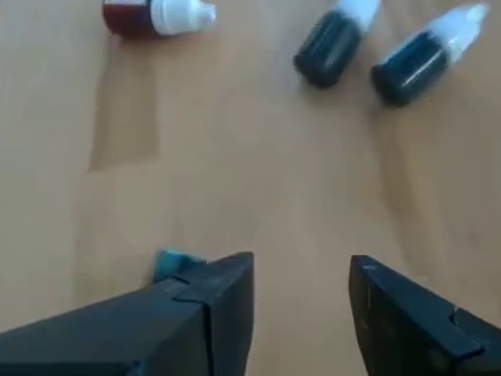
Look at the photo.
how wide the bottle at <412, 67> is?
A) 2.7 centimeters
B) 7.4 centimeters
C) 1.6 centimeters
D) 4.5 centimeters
C
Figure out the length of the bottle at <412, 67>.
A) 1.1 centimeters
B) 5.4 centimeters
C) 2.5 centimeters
B
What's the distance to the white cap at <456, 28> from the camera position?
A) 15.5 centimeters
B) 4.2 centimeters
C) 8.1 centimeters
A
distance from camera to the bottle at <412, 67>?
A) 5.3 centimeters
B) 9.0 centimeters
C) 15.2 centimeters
C
